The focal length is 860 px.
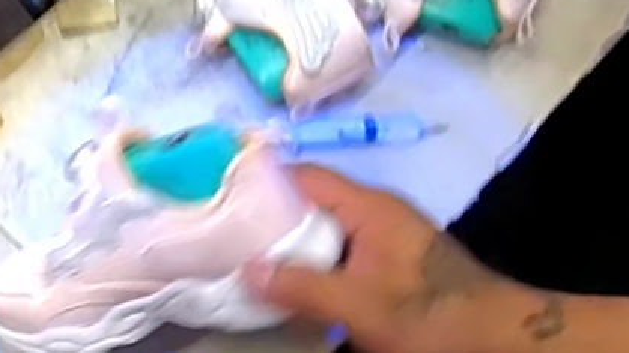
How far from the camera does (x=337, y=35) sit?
52.7 centimetres

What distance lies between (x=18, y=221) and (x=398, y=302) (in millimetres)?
264

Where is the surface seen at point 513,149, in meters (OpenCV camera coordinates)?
(0.124, -0.018, 0.578)

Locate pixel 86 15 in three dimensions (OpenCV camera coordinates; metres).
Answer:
(-0.159, -0.113, 0.581)

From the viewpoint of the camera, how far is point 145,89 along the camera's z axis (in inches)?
22.54

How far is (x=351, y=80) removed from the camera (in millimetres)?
541

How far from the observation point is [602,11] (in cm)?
62.2

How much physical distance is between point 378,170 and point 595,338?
184mm

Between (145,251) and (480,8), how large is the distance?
283 mm

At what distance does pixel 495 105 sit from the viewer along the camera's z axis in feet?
1.940

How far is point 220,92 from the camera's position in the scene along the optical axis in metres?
0.577

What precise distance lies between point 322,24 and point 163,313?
0.205 metres

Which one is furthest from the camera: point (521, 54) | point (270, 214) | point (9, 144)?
point (521, 54)

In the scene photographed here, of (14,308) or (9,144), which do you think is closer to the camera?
(14,308)

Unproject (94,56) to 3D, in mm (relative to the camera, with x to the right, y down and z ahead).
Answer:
(-151, -83, 573)

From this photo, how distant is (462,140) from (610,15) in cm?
14.1

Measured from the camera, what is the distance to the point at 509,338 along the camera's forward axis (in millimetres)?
411

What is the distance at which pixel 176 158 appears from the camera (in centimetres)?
40.8

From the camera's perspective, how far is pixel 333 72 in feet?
1.751

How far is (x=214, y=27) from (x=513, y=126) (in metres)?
0.205

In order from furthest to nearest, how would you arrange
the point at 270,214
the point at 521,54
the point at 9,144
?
1. the point at 521,54
2. the point at 9,144
3. the point at 270,214

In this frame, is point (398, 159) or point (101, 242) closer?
point (101, 242)
